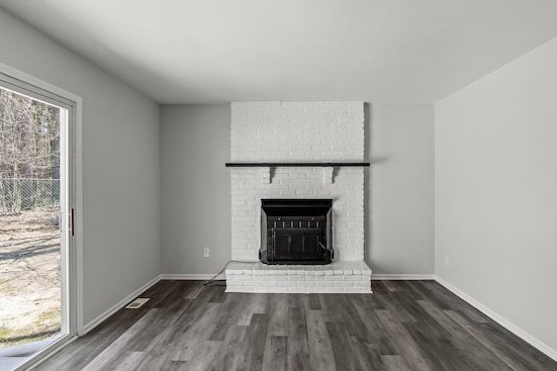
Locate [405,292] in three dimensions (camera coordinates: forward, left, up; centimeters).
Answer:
(382, -156, -131)

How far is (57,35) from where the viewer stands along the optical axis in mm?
2461

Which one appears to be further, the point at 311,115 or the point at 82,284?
the point at 311,115

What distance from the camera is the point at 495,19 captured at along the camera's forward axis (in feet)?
6.93

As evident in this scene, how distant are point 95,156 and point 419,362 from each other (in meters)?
3.25

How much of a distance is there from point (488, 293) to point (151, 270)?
3.93 metres

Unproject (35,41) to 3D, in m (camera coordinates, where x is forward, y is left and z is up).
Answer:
(2.36, 1.75, 1.04)

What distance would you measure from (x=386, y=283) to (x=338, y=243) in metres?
0.83

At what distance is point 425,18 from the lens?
83.3 inches

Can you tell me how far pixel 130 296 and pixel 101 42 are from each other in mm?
2622

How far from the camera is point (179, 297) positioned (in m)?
3.70

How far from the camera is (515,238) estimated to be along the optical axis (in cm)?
280

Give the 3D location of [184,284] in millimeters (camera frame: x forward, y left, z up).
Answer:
(4214, 1239, -1312)

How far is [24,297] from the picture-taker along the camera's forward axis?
2.31 m

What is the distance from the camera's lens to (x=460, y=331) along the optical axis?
9.12 feet

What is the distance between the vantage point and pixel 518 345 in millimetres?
2519

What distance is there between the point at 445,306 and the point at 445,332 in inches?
26.2

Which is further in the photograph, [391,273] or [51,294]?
[391,273]

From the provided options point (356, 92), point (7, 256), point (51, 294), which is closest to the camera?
point (7, 256)

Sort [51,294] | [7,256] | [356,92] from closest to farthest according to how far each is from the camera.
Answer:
[7,256] < [51,294] < [356,92]

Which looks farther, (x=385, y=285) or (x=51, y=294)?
(x=385, y=285)

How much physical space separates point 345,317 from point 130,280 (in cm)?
241

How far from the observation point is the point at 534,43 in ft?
8.11
